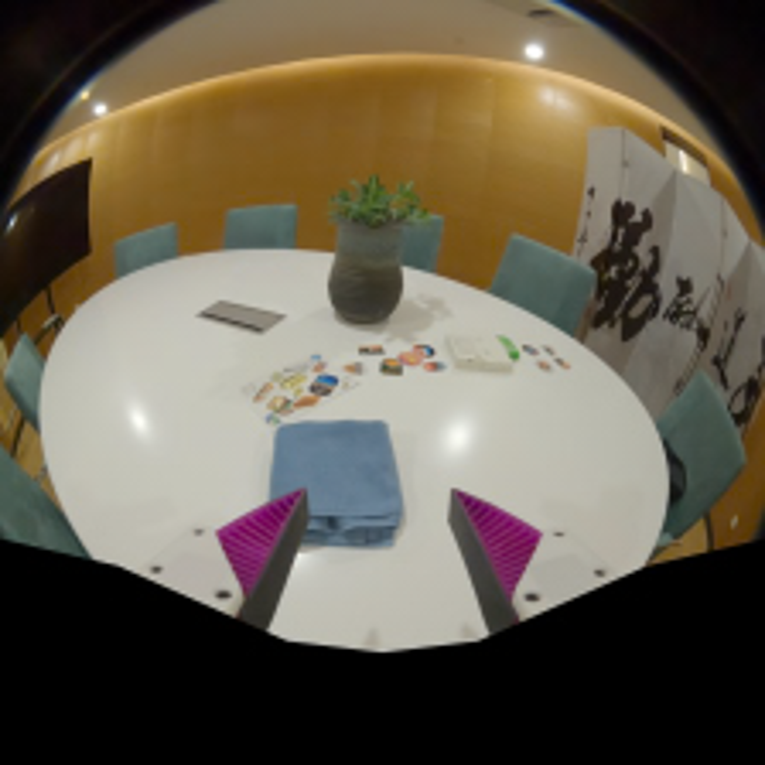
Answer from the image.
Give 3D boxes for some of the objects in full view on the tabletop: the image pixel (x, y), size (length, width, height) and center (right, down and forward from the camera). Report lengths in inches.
- folded blue towel: [346, 469], [7.1, 7.1, 1.8], [-2.7, 5.6, 15.8] in

